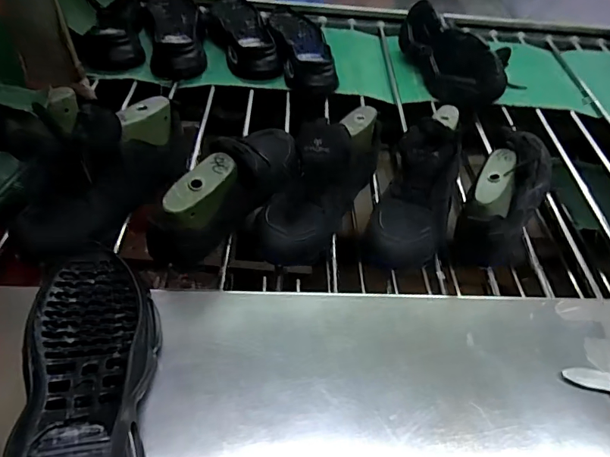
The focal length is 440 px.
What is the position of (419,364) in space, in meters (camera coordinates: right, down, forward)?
(0.119, 0.142, 0.446)

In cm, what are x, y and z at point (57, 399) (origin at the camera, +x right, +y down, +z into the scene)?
(-21.0, 14.6, 37.0)

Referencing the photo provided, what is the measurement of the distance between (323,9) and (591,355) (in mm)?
925

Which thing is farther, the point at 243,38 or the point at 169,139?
the point at 243,38

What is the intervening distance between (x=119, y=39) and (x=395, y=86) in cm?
52.4

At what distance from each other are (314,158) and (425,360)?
0.271 meters

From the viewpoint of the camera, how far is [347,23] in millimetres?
1072

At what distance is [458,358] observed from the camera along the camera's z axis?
1.490ft

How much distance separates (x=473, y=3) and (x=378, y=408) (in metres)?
1.202

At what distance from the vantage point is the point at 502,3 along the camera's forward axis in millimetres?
1206

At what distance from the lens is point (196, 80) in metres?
0.868

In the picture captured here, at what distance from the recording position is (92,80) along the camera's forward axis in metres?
0.808

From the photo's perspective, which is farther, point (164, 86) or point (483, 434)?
point (164, 86)

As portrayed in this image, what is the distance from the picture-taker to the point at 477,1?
48.49 inches

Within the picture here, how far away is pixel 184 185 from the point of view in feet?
1.598

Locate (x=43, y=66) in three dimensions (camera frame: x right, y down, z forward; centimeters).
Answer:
(-39.6, -24.3, 70.1)

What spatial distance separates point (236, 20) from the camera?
38.94 inches

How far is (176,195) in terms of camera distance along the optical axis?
0.478 m

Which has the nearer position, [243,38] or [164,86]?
[164,86]

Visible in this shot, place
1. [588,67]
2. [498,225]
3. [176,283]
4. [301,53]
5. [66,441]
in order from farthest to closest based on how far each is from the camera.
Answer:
[588,67] > [301,53] > [176,283] > [498,225] > [66,441]

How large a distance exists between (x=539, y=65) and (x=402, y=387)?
33.56 inches

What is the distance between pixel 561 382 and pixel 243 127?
600 millimetres

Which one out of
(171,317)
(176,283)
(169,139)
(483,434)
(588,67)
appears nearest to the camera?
(483,434)
